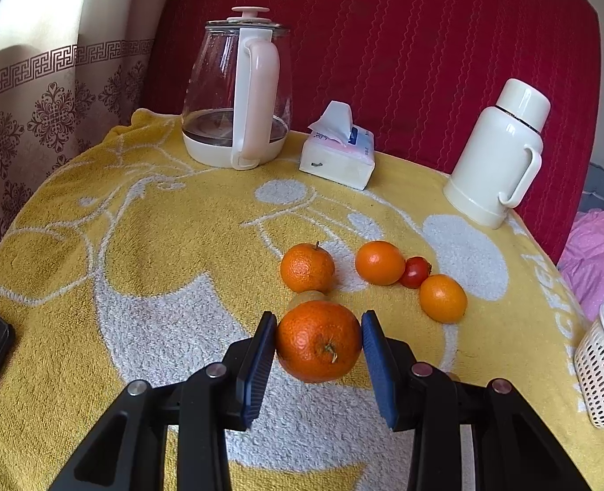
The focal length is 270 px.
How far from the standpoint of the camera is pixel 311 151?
1.085ft

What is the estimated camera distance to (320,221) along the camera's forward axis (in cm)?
26.7

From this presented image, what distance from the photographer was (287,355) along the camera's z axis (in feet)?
0.361

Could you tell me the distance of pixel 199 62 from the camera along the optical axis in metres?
0.257

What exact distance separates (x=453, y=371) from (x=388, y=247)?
11.5 centimetres

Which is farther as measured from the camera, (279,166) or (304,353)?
(279,166)

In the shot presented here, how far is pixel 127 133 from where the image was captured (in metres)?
0.294

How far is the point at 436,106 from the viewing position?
66.5cm

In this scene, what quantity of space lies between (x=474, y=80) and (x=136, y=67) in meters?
1.041

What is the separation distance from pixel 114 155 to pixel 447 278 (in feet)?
1.316

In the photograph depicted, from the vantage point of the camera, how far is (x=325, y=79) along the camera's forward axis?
65.3cm

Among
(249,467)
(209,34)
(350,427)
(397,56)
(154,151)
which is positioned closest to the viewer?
(249,467)

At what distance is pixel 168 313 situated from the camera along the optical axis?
0.547 feet

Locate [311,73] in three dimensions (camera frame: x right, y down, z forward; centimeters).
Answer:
(1.8, -47.4, 64.8)

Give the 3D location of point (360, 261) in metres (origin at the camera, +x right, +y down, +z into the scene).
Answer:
(0.047, 0.013, 0.217)

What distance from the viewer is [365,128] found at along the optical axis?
27.90 inches

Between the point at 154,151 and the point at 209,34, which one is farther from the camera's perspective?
the point at 154,151

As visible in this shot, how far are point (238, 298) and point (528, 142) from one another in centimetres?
42.5

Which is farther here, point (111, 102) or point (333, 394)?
point (111, 102)

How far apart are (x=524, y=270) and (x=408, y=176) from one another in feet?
0.796

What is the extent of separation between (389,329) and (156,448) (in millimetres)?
177

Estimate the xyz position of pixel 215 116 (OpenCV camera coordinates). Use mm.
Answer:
(-104, -152, 287)

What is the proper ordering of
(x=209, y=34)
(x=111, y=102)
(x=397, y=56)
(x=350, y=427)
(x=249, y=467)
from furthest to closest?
(x=397, y=56)
(x=111, y=102)
(x=209, y=34)
(x=350, y=427)
(x=249, y=467)
